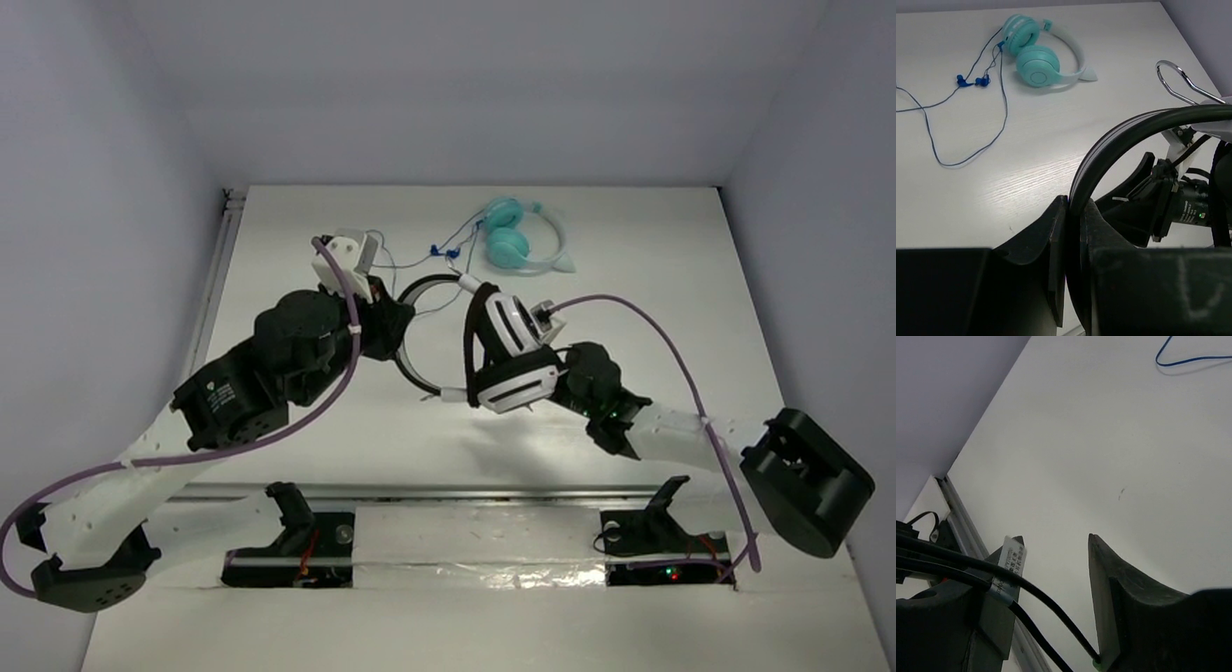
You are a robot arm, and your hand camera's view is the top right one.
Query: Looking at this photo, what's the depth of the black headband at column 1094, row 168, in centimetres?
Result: I'd say 11.3 centimetres.
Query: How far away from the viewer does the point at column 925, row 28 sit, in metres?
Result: Looks like 0.592 metres.
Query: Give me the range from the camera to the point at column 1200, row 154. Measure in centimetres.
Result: That's 63.9 centimetres.
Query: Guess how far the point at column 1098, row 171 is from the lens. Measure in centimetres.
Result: I'd estimate 11.3 centimetres.
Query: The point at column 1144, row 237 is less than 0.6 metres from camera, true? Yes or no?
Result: Yes.
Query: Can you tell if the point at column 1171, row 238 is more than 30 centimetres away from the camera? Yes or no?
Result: Yes.
